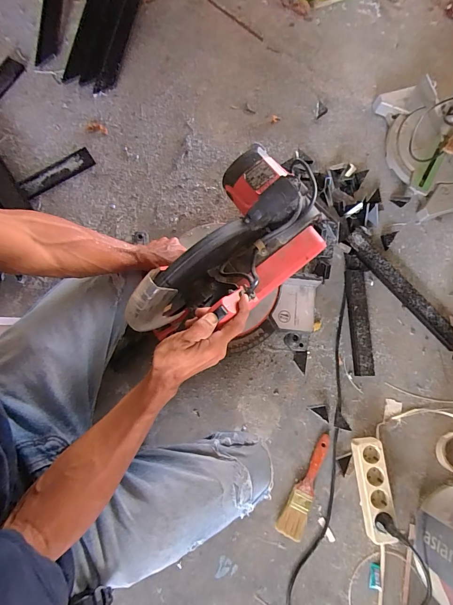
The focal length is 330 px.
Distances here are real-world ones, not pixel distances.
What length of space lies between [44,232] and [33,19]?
919 mm

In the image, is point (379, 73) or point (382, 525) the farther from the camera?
point (379, 73)

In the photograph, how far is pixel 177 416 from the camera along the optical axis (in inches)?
29.46

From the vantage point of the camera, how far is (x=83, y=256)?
46.5 cm

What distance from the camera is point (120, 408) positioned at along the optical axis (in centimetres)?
42.4

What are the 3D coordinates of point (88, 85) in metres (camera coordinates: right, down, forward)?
(-0.371, -0.582, 0.897)

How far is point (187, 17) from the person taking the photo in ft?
3.16

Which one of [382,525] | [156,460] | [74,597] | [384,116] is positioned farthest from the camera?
[384,116]

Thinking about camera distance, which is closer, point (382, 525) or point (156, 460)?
point (156, 460)

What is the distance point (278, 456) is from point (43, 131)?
1.00m

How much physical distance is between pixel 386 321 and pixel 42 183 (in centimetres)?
91.8

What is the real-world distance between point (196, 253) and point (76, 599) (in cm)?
47.3

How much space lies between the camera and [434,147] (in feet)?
2.85

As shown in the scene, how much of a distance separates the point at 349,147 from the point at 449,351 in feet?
1.92

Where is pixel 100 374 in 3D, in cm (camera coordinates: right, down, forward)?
(-22.0, 12.5, 58.2)

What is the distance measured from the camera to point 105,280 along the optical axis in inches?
23.01

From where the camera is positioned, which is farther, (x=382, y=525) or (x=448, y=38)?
(x=448, y=38)

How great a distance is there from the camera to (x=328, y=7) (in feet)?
3.19

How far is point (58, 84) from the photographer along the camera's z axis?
35.42 inches

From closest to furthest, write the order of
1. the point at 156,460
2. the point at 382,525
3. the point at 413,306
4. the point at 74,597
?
1. the point at 74,597
2. the point at 156,460
3. the point at 382,525
4. the point at 413,306

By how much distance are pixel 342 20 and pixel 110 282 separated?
102.7 centimetres

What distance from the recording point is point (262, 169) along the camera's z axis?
1.917 feet

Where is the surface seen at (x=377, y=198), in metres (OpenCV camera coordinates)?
(0.396, -0.271, 0.873)
